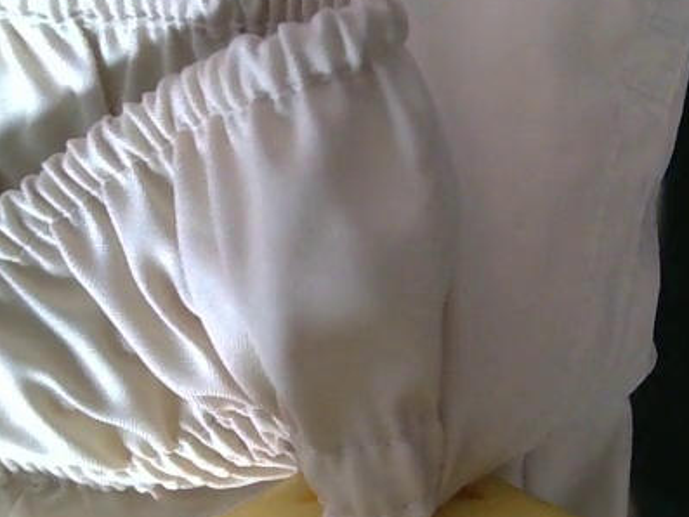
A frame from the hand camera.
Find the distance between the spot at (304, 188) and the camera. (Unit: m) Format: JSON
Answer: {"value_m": 0.074}
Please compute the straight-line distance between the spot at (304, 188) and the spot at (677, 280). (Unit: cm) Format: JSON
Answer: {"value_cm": 10.5}
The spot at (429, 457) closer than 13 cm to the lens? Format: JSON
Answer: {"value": true}
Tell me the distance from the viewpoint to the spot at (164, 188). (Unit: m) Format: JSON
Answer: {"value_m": 0.089}
